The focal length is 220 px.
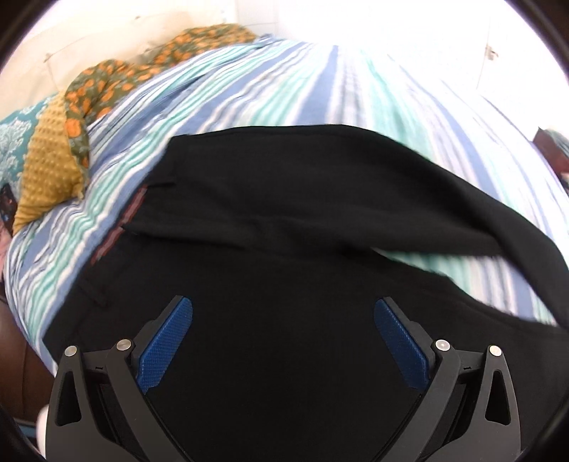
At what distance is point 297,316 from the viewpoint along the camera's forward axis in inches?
5.73

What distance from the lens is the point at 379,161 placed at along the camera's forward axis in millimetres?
239

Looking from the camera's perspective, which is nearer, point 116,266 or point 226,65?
point 116,266

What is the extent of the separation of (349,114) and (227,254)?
33.4 cm

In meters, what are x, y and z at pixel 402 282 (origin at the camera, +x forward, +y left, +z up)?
(0.158, -0.098, -0.039)

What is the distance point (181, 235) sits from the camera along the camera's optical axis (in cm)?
18.7

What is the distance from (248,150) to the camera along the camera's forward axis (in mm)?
264

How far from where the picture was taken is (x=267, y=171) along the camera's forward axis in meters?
0.233

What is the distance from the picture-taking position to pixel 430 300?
146mm

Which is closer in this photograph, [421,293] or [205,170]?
[421,293]

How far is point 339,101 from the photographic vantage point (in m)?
0.378

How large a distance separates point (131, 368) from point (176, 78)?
648 mm

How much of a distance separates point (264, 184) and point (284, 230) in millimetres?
58

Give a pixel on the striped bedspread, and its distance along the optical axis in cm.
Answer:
[227, 92], 40.7 cm

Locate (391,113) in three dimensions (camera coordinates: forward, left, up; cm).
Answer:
(35.6, -22.0, 24.6)

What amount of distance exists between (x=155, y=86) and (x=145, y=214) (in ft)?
1.431

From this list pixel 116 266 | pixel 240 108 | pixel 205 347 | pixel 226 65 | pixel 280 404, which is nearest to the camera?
pixel 280 404

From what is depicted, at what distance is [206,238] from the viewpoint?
18.6cm
